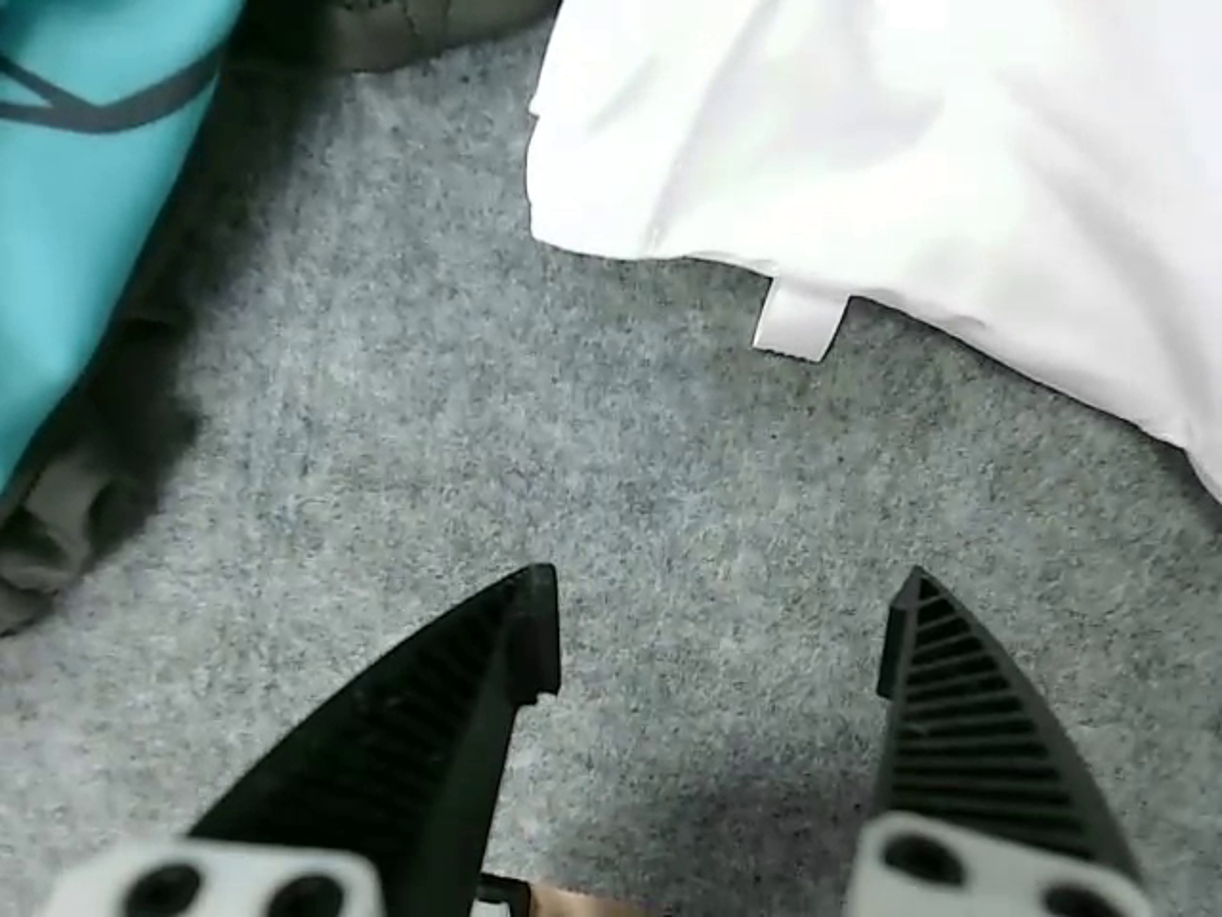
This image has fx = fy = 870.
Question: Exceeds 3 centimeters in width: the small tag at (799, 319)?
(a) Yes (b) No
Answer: b

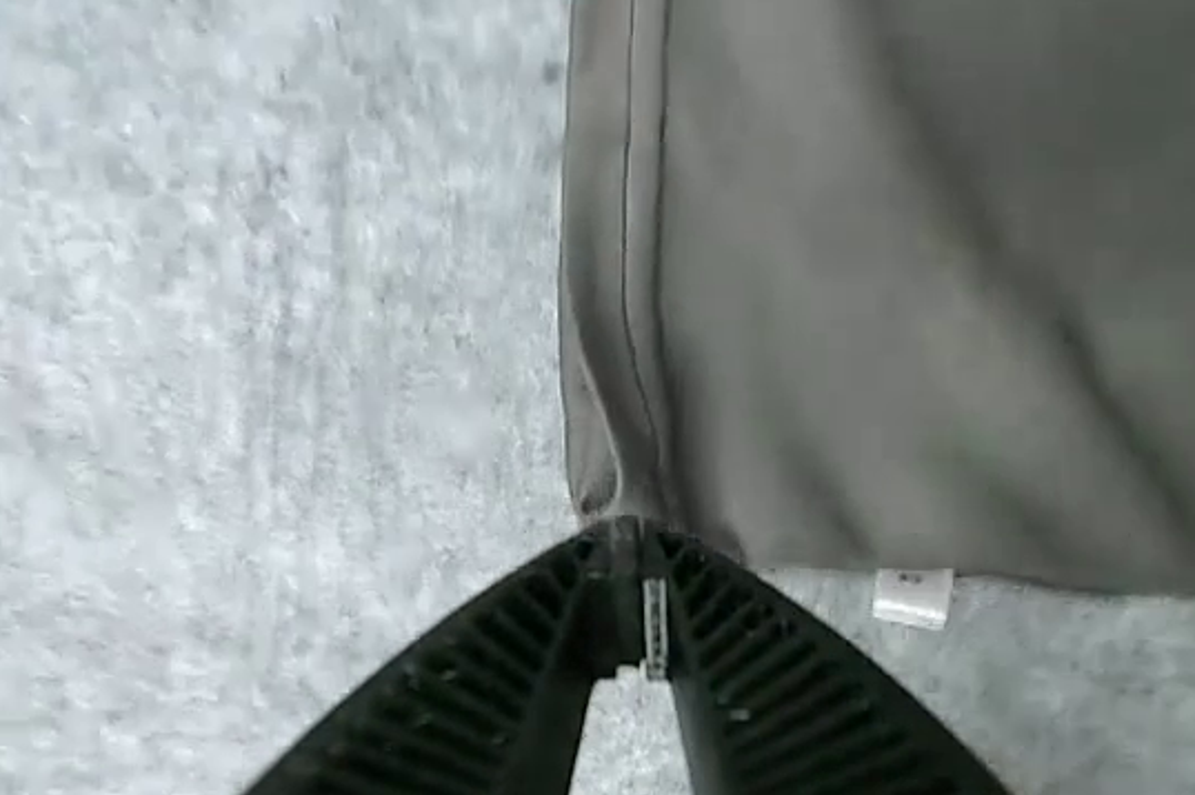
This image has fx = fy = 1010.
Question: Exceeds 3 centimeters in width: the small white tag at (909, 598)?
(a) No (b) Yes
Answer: a

